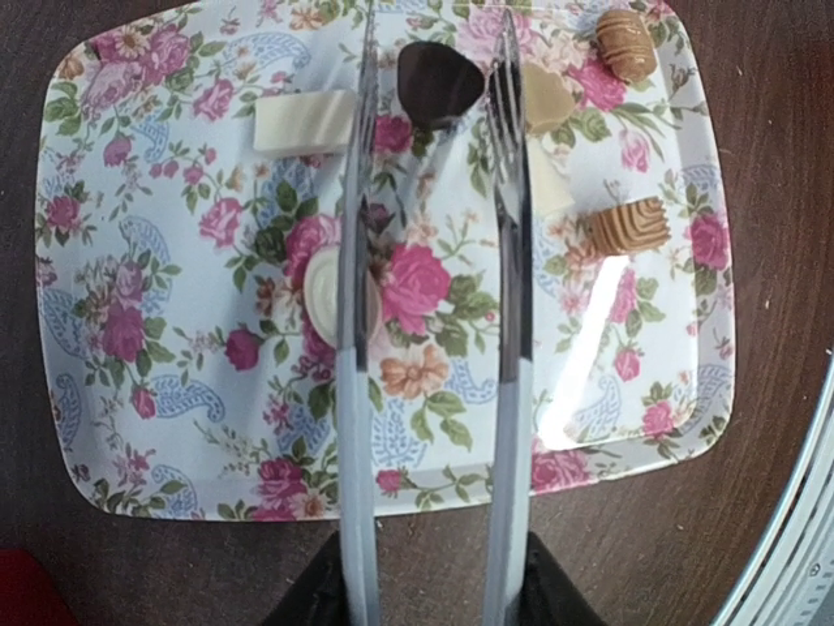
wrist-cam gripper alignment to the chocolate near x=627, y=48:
8.0 centimeters right; 13.1 centimeters up
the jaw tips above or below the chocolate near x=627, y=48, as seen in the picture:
below
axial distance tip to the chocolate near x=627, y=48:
11.6 centimeters
